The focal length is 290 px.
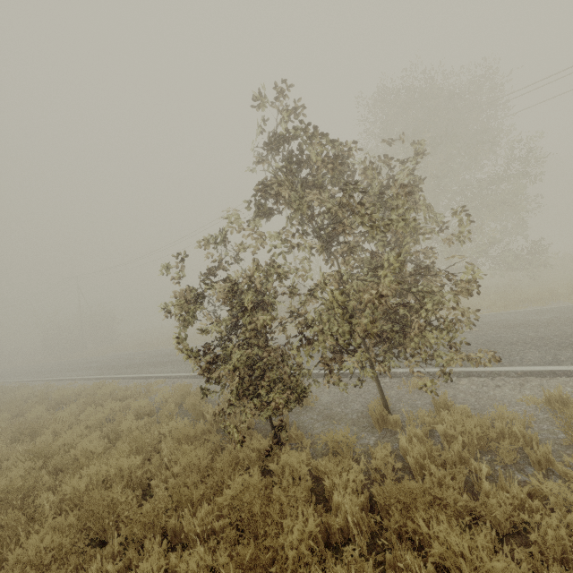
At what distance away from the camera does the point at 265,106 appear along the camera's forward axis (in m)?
4.95

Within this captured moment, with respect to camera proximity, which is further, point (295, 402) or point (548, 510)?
point (295, 402)

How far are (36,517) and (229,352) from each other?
137 inches

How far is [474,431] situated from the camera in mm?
3898

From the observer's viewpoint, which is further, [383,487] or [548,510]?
[383,487]

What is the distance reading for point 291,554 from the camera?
104 inches

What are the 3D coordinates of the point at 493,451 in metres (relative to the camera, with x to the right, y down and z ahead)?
(2.93, 2.34, 4.05)

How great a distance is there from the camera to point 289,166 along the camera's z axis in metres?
4.77

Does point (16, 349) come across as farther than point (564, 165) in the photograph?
Yes

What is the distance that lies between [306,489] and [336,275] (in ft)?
10.3

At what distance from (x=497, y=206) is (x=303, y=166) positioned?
15419 millimetres

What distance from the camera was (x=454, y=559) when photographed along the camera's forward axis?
266cm

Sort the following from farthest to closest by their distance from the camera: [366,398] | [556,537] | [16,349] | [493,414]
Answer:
[16,349] → [366,398] → [493,414] → [556,537]

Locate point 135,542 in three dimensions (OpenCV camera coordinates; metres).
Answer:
(-2.00, 3.39, 3.80)

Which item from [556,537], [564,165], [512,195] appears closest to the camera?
[556,537]

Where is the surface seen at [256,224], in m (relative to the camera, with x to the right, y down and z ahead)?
(-0.50, -1.03, 4.76)

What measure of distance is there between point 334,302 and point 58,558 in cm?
439

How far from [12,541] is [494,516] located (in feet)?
19.7

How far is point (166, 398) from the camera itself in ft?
29.7

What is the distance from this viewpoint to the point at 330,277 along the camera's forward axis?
14.9 ft
